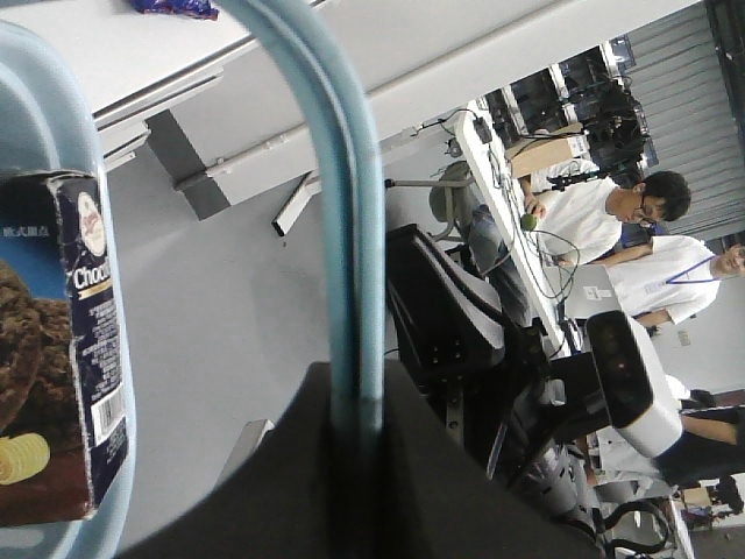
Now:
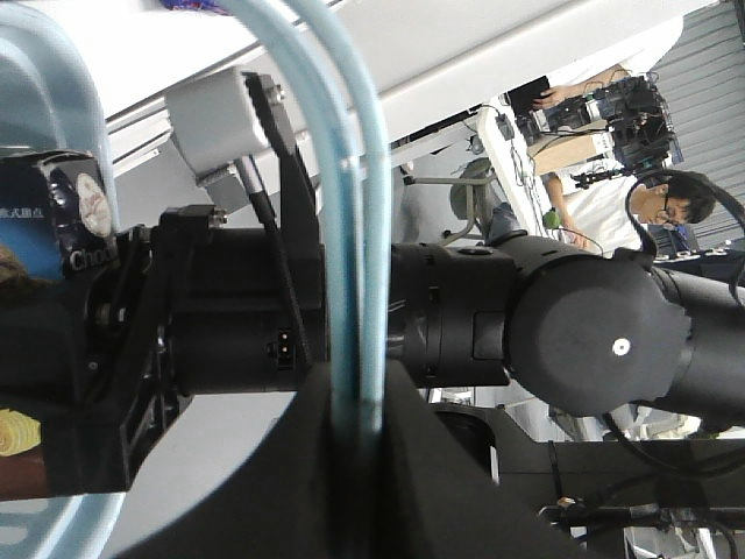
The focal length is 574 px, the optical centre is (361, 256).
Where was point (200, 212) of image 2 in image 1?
moved
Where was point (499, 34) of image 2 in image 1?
[475, 39]
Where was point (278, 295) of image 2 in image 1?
moved
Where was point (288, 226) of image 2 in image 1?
moved
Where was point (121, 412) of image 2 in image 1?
moved
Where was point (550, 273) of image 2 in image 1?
moved
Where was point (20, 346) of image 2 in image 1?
moved
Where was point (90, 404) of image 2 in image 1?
moved
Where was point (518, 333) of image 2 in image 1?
moved
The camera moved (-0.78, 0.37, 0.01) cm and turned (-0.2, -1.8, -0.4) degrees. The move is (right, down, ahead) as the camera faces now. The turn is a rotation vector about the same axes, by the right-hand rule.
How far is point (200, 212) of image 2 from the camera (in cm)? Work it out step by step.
In image 1: it moved, so can't triangulate
Estimated depth ~ 22.2 cm
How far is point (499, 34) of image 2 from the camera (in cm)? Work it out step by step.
In image 1: (475, 39)
Lens distortion: small
Without the rotation = (475, 39) rotated by (0.2, 1.8, 0.4) degrees = (496, 36)
Shift in x = 496 - 499 = -3 px, too small to triangulate
Estimated depth ~ 121.2 cm
